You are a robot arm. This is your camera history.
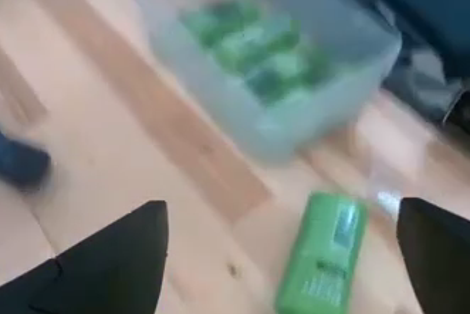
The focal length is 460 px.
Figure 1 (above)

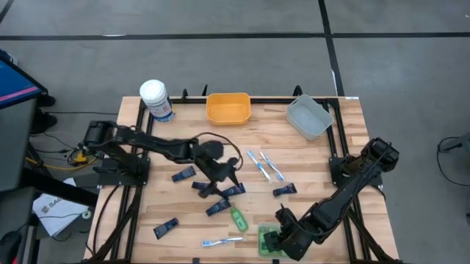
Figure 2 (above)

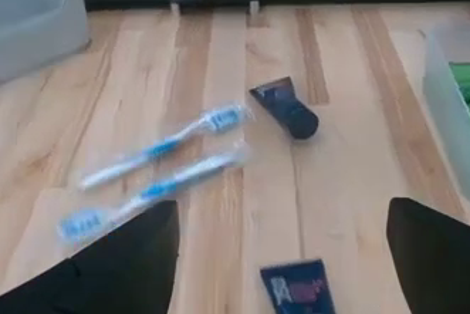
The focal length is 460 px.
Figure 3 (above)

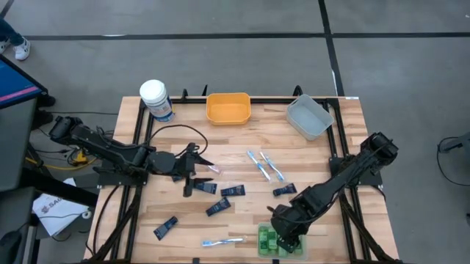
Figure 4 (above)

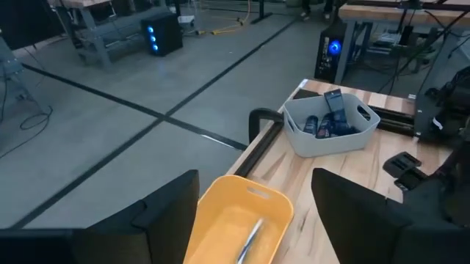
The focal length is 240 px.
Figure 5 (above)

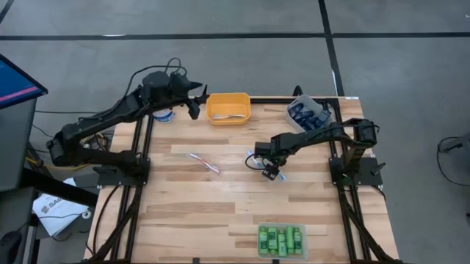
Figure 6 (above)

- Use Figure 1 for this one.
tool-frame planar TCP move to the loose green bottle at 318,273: Right 3 cm and down 10 cm.
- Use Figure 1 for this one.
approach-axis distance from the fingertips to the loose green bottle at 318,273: 11 cm.
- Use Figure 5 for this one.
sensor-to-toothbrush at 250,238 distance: 41 cm.
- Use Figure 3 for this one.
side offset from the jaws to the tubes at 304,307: Right 3 cm.
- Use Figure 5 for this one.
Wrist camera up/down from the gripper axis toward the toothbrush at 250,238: Down.
